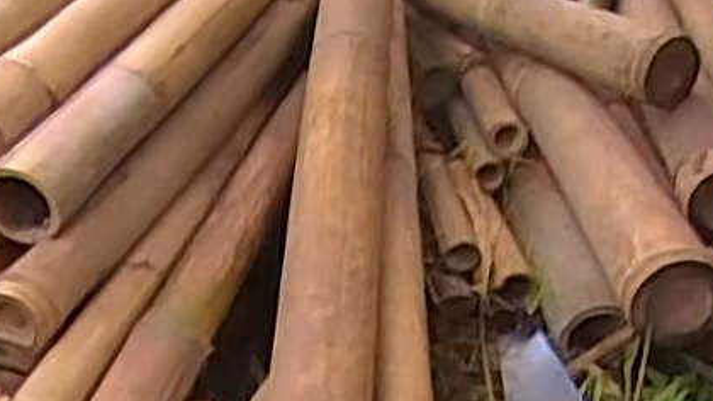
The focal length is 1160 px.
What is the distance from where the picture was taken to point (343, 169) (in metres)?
1.065

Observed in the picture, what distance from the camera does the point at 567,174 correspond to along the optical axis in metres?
1.207

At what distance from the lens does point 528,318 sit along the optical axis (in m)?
1.145

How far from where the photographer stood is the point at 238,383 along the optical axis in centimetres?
106.3

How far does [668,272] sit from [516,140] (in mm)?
337

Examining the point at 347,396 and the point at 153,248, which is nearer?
the point at 347,396

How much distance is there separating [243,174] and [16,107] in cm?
23.4

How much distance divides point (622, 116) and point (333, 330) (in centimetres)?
51.7

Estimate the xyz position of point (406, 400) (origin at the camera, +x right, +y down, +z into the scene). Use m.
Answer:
(0.041, 0.163, 0.939)

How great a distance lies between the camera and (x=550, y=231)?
1200mm

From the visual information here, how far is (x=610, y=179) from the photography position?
1103mm

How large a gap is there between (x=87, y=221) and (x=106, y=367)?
138 mm

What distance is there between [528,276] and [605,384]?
6.23 inches

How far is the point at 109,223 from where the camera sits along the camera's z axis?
3.221 feet

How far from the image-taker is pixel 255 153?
1.158 meters

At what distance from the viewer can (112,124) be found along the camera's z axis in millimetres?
1016

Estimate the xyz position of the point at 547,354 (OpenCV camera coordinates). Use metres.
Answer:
(0.183, 0.148, 1.104)

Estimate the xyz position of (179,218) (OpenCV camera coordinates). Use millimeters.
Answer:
(-161, 17, 1054)

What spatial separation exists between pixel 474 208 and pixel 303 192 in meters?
0.293
